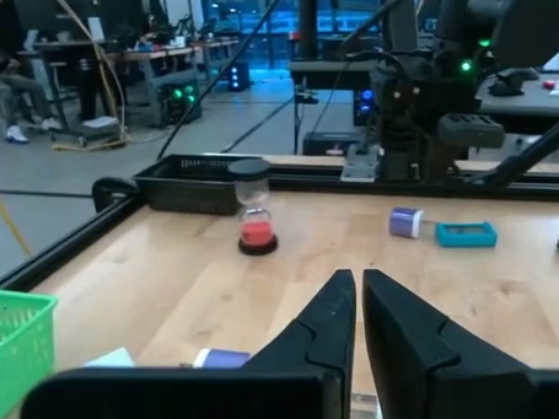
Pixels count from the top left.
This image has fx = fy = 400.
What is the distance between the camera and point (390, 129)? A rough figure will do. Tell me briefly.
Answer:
Looks like 54 centimeters.
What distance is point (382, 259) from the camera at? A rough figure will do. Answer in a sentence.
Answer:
I'd estimate 42 centimeters.
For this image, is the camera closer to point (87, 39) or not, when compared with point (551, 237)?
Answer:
No.
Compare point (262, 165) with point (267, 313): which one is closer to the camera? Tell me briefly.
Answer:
Point (267, 313), I think.
